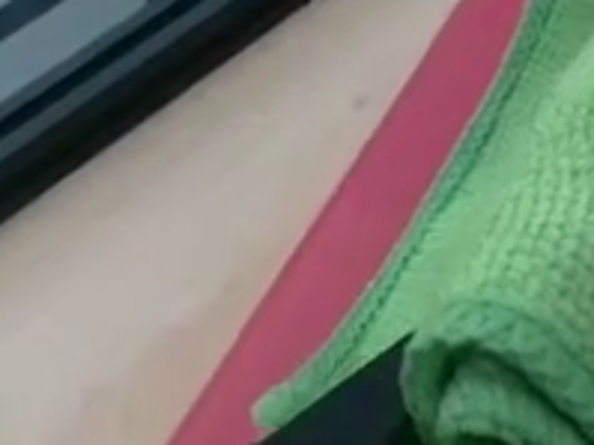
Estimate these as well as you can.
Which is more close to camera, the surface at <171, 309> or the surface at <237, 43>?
The surface at <171, 309>
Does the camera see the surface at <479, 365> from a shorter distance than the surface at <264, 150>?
Yes
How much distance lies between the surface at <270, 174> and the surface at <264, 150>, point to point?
~1.0 cm
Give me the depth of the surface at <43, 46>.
~174.1 cm
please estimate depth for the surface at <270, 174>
~29.4 cm
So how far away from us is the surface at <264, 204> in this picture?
~28.8 cm
